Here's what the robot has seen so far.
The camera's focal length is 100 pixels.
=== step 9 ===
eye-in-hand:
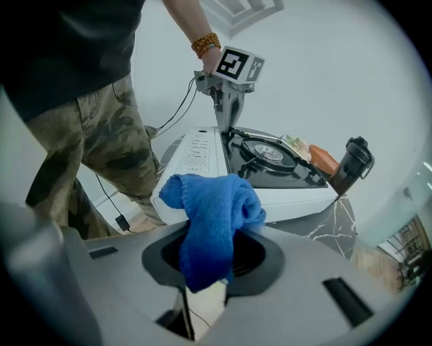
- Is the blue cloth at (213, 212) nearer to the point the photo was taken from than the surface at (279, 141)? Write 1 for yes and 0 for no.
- 1
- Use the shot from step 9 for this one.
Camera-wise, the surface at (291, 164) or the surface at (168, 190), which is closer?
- the surface at (168, 190)
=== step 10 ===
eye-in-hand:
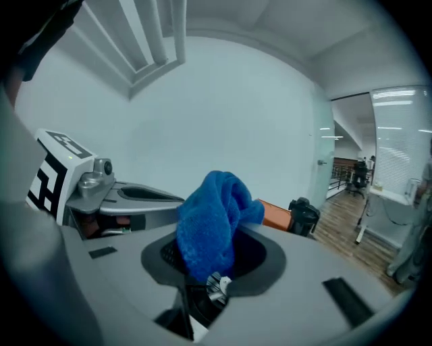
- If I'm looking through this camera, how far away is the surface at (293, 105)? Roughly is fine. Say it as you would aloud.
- forty-three inches
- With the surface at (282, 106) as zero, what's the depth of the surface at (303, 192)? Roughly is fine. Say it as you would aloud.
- twelve inches
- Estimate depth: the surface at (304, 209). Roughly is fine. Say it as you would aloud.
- ten inches
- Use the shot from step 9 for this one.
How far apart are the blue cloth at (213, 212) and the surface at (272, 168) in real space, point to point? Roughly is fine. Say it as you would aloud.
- five inches
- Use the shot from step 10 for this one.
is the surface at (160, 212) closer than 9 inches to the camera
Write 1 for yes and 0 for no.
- 1
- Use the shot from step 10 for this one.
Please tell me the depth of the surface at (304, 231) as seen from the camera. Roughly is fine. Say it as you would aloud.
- nine inches
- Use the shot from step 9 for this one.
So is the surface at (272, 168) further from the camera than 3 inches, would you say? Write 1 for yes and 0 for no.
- 1
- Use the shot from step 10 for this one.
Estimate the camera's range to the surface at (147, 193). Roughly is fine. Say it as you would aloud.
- five inches
